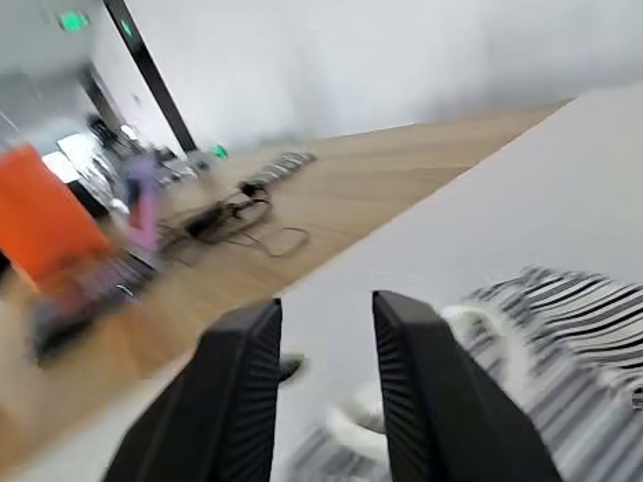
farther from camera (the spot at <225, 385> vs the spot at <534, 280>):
spot at <534, 280>
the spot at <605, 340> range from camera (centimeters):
27
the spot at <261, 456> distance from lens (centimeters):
7
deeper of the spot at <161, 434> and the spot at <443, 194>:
spot at <443, 194>
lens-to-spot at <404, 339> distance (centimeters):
7
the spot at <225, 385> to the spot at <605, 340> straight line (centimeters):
29
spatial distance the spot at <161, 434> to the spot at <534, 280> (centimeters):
35
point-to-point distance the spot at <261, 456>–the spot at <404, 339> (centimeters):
3
